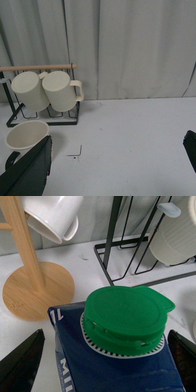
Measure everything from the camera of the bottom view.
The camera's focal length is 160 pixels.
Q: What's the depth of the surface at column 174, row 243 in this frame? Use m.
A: 0.234
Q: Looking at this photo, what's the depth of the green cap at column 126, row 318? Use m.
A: 0.060
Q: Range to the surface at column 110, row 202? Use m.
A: 0.295
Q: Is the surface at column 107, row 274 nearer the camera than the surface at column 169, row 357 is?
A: no
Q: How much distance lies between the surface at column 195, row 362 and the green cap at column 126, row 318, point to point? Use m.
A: 0.044
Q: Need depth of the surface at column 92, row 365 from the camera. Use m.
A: 0.063
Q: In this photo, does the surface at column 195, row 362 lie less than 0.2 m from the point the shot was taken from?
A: yes
